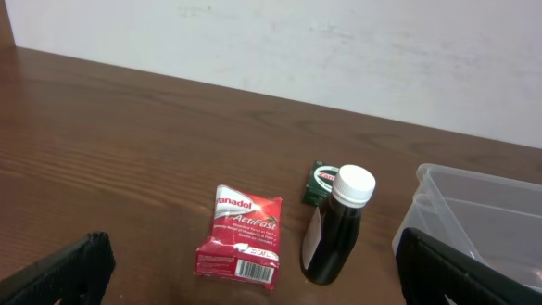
Input: The dark bottle: left or right of the hand?
Output: To center on the dark bottle, the arm must translate right.
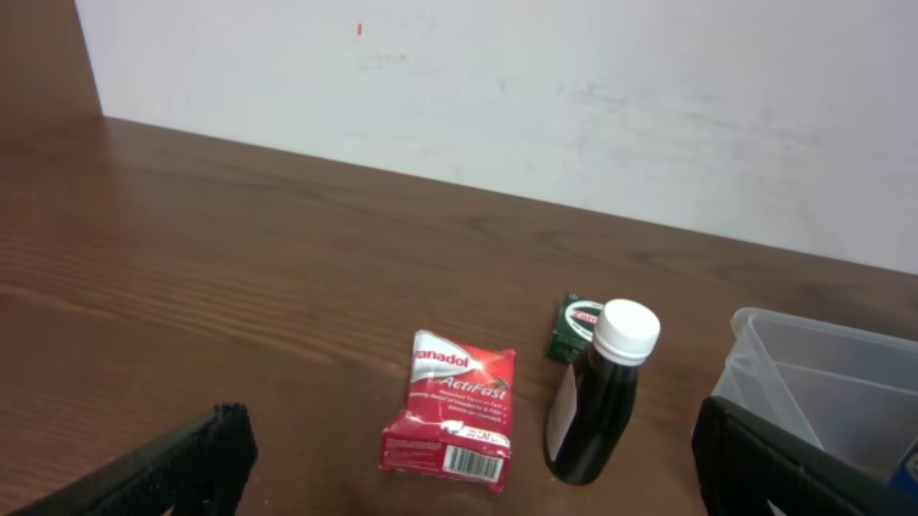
Input: The dark bottle: left or right of the hand?
Output: To center on the dark bottle, the arm must translate right.
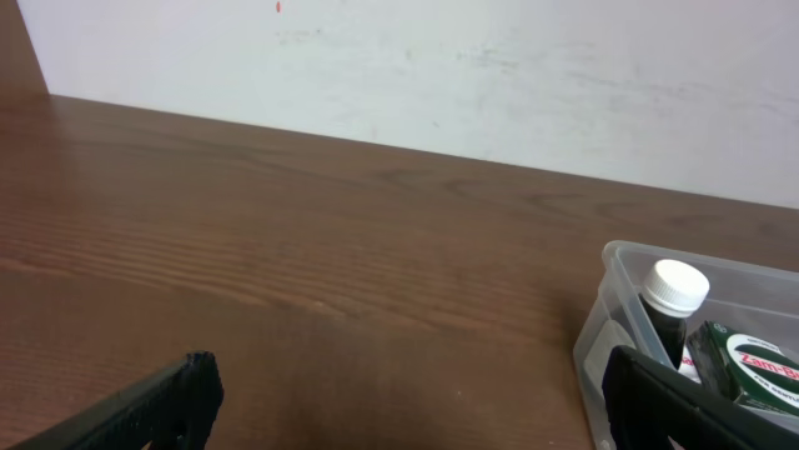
Input: The green Zam-Buk box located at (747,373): left or right of the hand?
Output: To center on the green Zam-Buk box, the arm must translate right.
